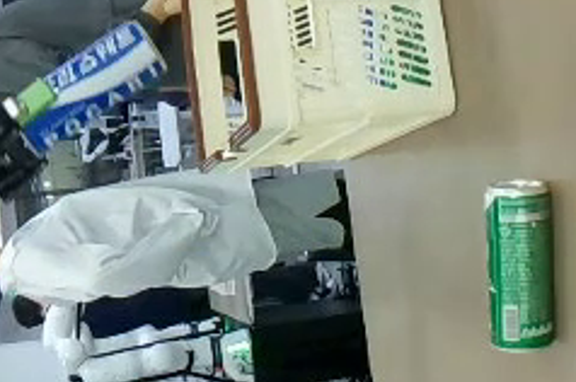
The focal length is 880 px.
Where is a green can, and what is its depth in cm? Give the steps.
Pixel: (519, 206)
Edge pixels: (517, 181), (524, 348)
Apparent span = sqrt((524 - 517)^2 + (348 - 181)^2) = 167 px
Physical span: about 13.1 cm
Distance = focal length * physical span / apparent span = 880 * 13.1 / 167 = 69.0 cm
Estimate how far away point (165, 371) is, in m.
3.174
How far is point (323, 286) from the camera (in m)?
3.573
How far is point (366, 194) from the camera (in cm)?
113.7
